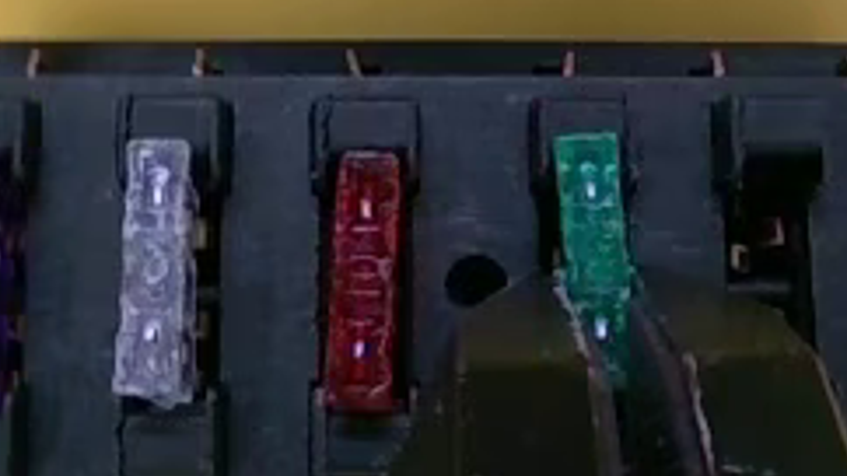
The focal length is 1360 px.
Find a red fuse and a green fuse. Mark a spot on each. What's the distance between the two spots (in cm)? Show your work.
Red fuse: at (362, 281), depth ≈ 10.4 cm
Green fuse: at (582, 215), depth ≈ 10.5 cm
Gap across the image ≈ 1.8 cm
Depth gap = 10.5 - 10.4 = 0.1 cm
Total distance = sqrt(gap across the image^2 + depth gap^2) = sqrt(1.8^2 + 0.1^2) = 1.8 cm
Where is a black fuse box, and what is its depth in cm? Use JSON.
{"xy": [274, 316], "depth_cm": 10.7}
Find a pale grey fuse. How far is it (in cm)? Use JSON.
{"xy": [155, 274], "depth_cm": 10.3}
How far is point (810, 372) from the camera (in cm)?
8.0
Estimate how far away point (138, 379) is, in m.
0.101
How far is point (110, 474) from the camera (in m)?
0.104
